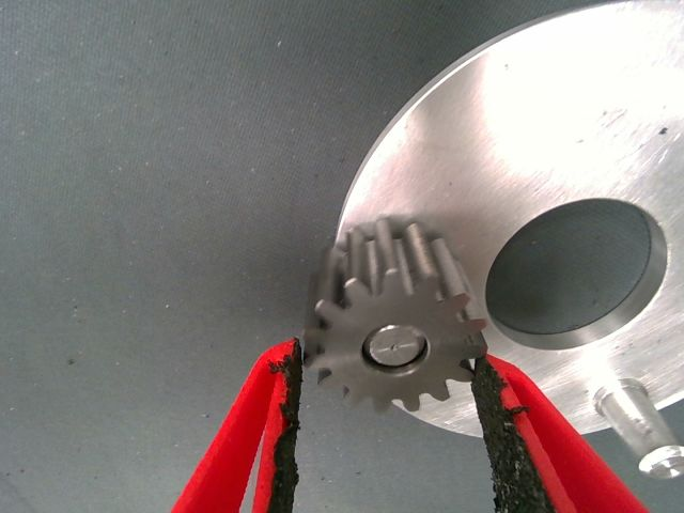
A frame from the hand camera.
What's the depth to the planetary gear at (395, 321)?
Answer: 8.8cm
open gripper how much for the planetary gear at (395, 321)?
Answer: 3.8cm
